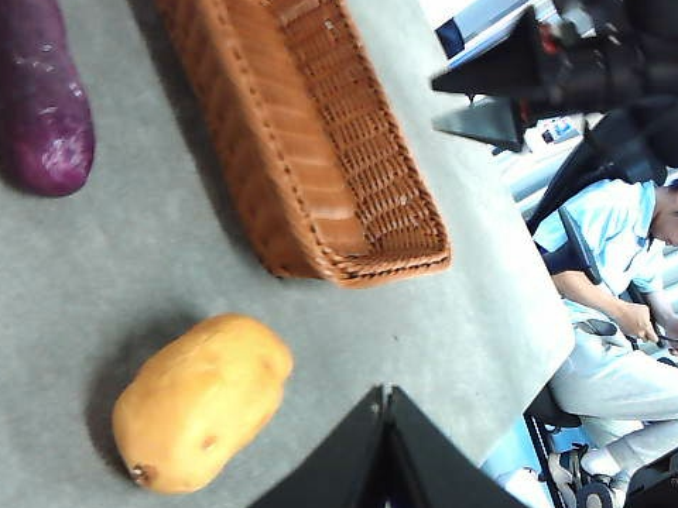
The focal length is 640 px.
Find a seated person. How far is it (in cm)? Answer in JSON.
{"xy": [606, 227], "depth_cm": 179.8}
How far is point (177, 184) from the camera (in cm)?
37.5
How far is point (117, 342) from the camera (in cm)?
29.8
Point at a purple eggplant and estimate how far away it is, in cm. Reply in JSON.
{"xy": [28, 75], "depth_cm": 27.9}
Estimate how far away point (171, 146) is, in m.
0.383
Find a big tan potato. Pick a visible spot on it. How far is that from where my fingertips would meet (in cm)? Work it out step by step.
Where the fingertips would meet: at (384, 408), depth ≈ 13.3 cm
Big tan potato: at (198, 398), depth ≈ 25.7 cm
Ahead = object depth − fingertip depth = 25.7 − 13.3 = 12.4 cm
Right of the fingertips ≈ -7.5 cm
Down from the fingertips ≈ 2.1 cm
Distance = √(ahead² + right² + down²) = √(12.4² + (-7.5)² + 2.1²) = 14.6 cm
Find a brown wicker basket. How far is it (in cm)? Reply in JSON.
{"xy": [298, 109], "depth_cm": 52.0}
